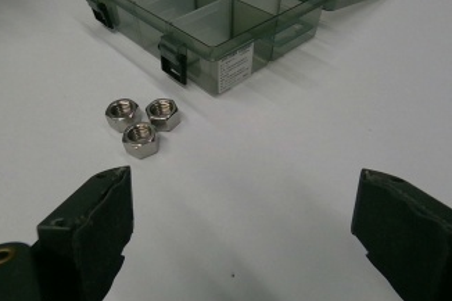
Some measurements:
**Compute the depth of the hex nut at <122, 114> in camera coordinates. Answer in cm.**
21.5 cm.

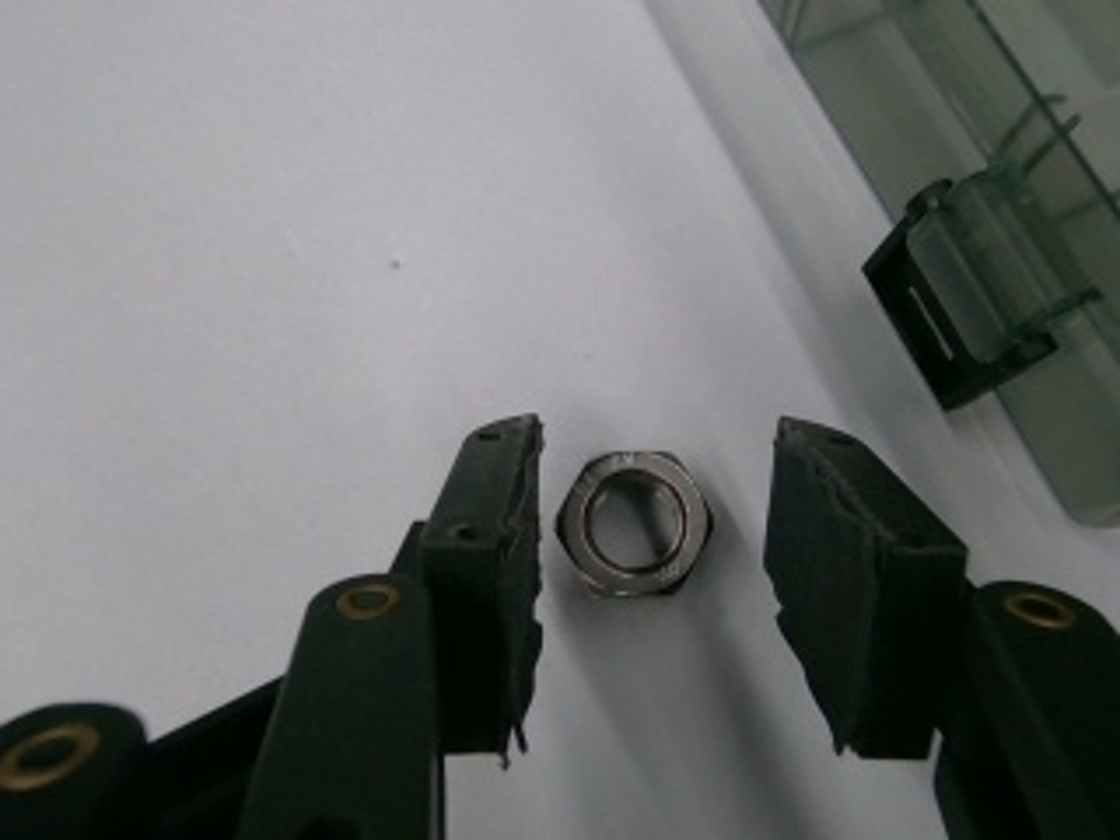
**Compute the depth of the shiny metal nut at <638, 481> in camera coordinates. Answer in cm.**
12.0 cm.

